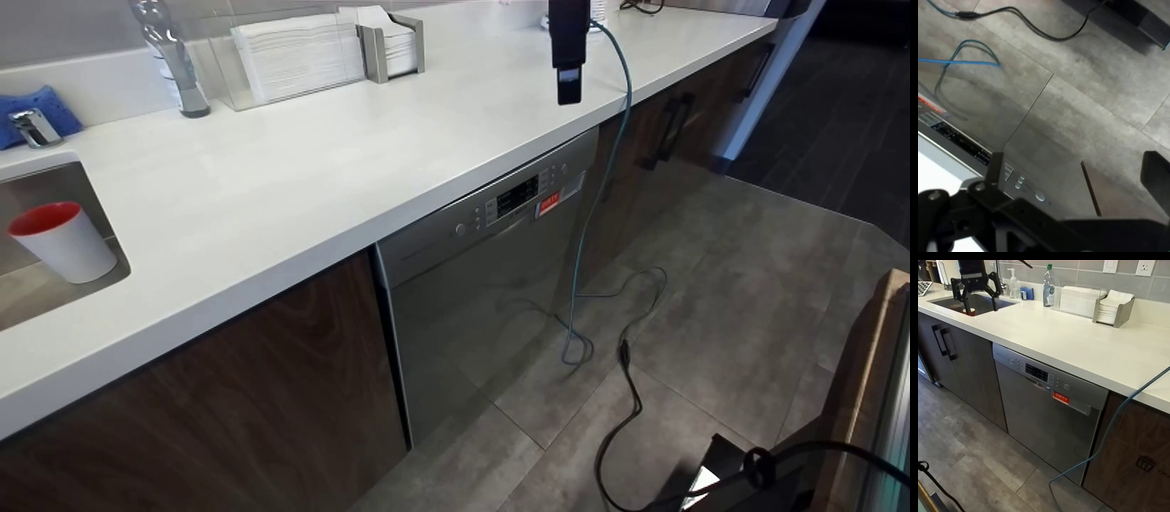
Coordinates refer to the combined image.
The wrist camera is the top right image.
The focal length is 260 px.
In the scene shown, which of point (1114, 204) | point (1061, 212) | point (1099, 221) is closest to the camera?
point (1099, 221)

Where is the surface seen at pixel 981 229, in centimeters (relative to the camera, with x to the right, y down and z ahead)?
(-2.8, 4.7, 11.5)

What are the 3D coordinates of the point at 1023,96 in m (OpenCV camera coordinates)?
(-0.098, -0.139, 1.192)

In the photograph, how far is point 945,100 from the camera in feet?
3.934

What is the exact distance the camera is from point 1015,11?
3.699 feet

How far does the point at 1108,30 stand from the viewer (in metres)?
1.115

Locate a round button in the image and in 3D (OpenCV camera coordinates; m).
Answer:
[1040,195], at (-0.007, 0.118, 0.432)

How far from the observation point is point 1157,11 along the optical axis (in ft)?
3.586

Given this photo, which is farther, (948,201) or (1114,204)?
(1114,204)

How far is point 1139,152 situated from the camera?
3.816 ft

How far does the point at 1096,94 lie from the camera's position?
1155 millimetres

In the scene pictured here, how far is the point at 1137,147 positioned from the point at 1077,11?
642mm

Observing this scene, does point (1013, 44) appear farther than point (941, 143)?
Yes

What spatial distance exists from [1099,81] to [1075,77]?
0.103m

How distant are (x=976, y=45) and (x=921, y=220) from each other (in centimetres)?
117.9

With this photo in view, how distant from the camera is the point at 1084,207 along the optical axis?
600 mm

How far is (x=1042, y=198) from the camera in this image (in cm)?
42.9

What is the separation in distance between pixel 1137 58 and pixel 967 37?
29.86 inches
